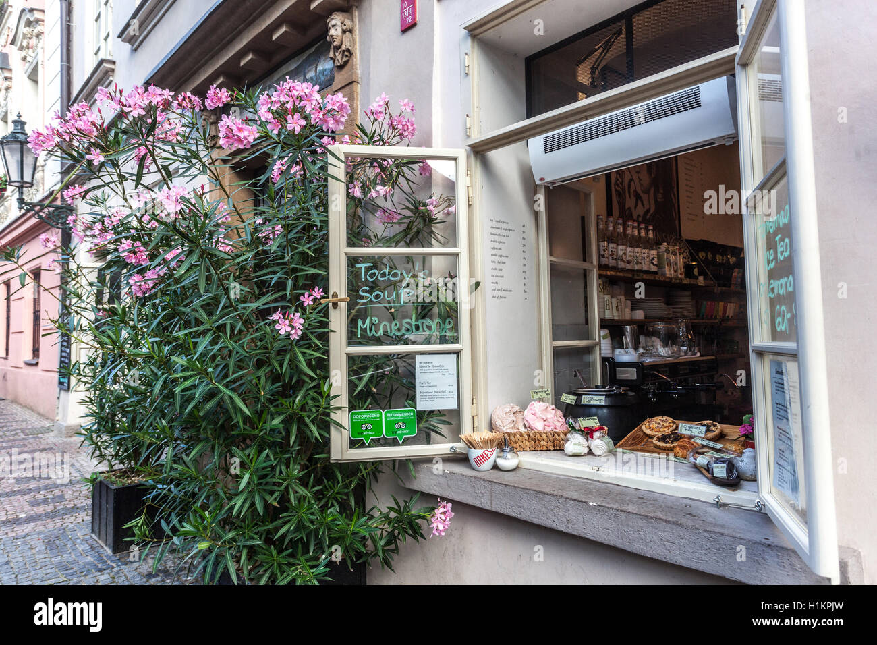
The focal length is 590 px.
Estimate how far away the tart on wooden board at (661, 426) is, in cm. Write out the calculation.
Endpoints: (641, 429), (677, 422)
True size ≈ 19.1 cm
Size in pixels = √((677 - 641)² + (429 - 422)²) = 37 px
Depth = focal length · true size / size in pixels = 590 · 19.1 / 37 = 304.6 cm
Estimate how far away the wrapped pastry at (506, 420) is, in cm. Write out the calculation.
Endpoints: (490, 418), (523, 418)
True size ≈ 17.5 cm
Size in pixels = 523 - 490 = 33 px
Depth = focal length · true size / size in pixels = 590 · 17.5 / 33 = 312.9 cm
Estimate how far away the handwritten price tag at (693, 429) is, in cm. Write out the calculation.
Endpoints: (678, 428), (706, 432)
True size ≈ 14.4 cm
Size in pixels = √((706 - 678)² + (432 - 428)²) = 28 px
Depth = focal length · true size / size in pixels = 590 · 14.4 / 28 = 303.4 cm
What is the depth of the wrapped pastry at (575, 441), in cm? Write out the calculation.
Endpoints: (575, 430), (575, 456)
True size ≈ 13.0 cm
Size in pixels = 456 - 430 = 26 px
Depth = focal length · true size / size in pixels = 590 · 13.0 / 26 = 295.0 cm
